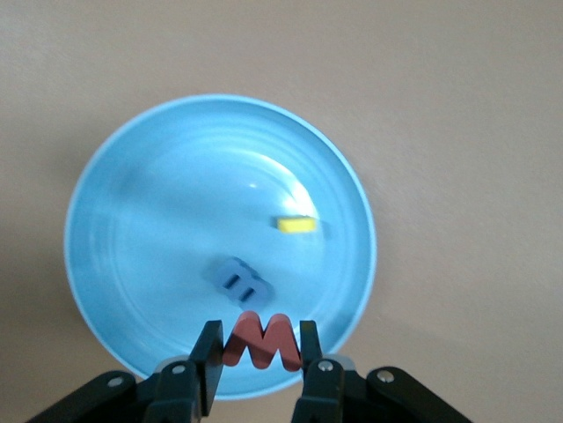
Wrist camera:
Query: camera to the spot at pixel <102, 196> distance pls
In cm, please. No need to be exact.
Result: The camera sees the spot at pixel <102, 196> at a depth of 22 cm.
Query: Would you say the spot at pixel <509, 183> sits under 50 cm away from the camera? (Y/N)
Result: Y
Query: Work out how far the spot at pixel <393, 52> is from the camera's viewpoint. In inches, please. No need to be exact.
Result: The camera sees the spot at pixel <393, 52> at a depth of 9 in.
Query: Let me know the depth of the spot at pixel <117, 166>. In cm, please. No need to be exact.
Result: From where the picture was taken, the spot at pixel <117, 166> is about 22 cm away.
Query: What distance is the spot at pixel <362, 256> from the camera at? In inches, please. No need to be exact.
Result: The camera sees the spot at pixel <362, 256> at a depth of 9 in.
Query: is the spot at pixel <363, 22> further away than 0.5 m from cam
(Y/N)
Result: N
